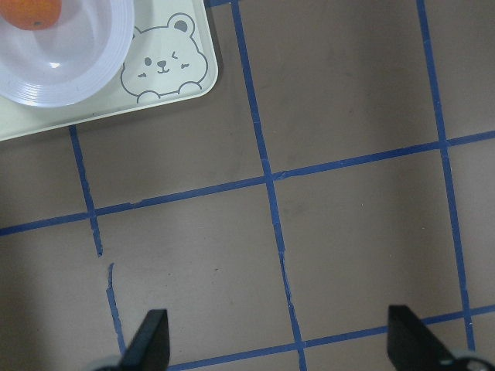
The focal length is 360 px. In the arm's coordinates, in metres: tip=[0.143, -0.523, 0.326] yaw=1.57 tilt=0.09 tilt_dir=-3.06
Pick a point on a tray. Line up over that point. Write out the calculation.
Tray: at (171, 66)
Where the gripper would land: (261, 223)
Error right in the image ≈ -0.112 m
Error up in the image ≈ 0.209 m
Image right, in the arm's axes = (cos(yaw), sin(yaw)) = (cos(1.57), sin(1.57)) = (0.001, 1.000)
Image up, in the arm's axes = (-sin(yaw), cos(yaw)) = (-1.000, 0.001)
Move = error right * image right + error up * image up = -0.112 * (0.001, 1.000) + 0.209 * (-1.000, 0.001) = (-0.209, -0.112) m
Target = tip + move = (0.143, -0.523) + (-0.209, -0.112) = (-0.066, -0.635) m
Distance to move = sqrt((-0.209)^2 + (-0.112)^2) = 0.237 m
Lined up to begin with (within 0.02 m)? 0.237 >= 0.02, so no
